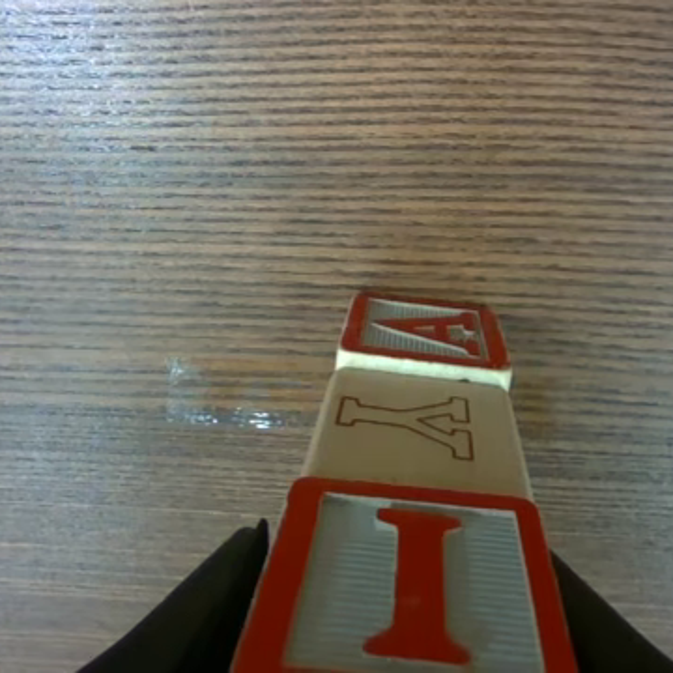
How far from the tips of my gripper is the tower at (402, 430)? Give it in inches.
~0.9in
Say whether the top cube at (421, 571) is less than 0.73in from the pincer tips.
No
